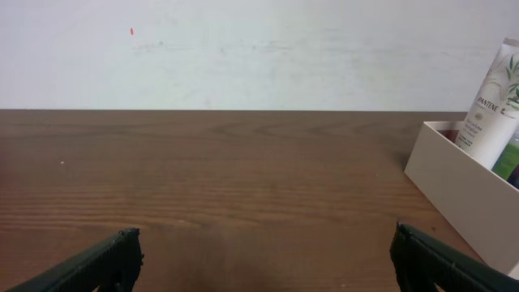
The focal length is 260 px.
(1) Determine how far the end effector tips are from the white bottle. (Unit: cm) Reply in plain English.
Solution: Close to 33.9 cm.
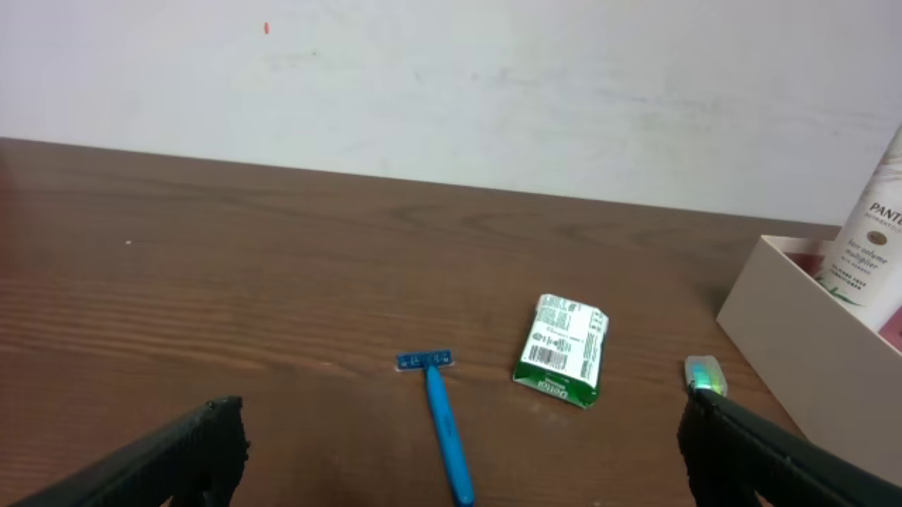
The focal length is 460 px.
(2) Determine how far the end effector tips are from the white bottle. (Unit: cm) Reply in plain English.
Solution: Close to 34.4 cm.
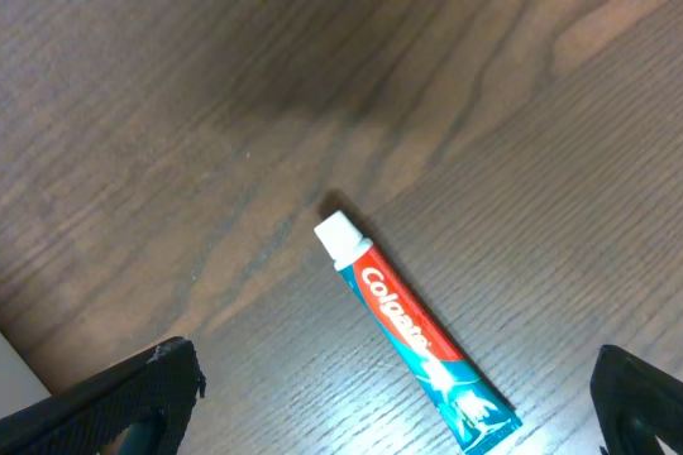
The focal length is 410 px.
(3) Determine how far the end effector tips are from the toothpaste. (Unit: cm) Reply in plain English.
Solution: Close to 13.8 cm.
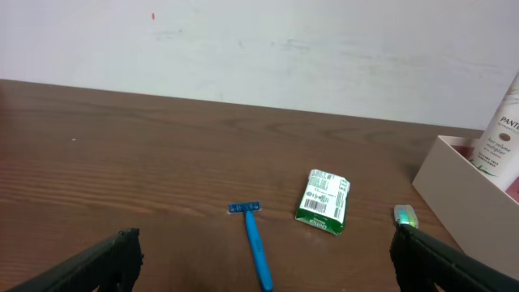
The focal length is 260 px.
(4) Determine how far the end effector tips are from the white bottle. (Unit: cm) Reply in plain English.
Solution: Close to 34.4 cm.
